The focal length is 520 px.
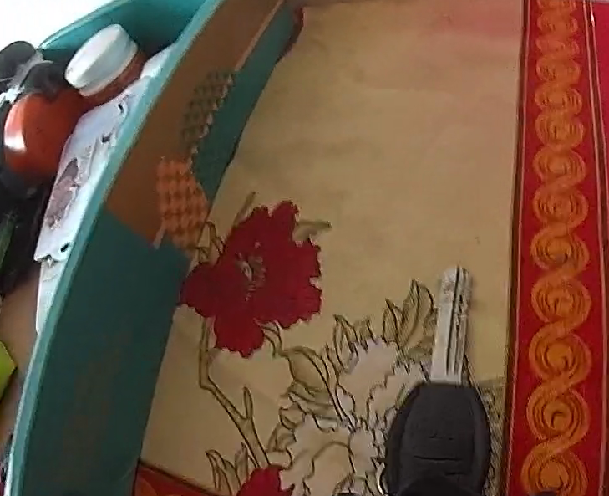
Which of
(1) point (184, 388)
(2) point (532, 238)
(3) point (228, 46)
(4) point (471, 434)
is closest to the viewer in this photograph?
(4) point (471, 434)

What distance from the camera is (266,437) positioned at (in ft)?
0.512

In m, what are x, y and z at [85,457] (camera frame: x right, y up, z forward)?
(-0.077, -0.062, 0.152)

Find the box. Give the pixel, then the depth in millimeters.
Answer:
(63,398), 147 millimeters

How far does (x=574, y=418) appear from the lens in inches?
4.65

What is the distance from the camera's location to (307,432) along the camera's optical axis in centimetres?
15.1

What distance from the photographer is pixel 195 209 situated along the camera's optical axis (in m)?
0.207

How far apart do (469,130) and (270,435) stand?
4.94 inches

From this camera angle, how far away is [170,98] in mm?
190

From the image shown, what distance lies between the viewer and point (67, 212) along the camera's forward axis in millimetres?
239

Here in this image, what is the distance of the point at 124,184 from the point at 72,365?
0.203ft

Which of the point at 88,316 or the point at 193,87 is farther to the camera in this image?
the point at 193,87

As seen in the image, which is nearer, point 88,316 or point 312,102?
point 88,316

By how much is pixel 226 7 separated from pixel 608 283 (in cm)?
19.0

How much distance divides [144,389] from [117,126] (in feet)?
0.429

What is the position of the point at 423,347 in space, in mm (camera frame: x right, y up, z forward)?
(35, -29, 147)

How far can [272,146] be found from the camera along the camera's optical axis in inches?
8.58

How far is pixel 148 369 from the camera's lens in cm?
18.3
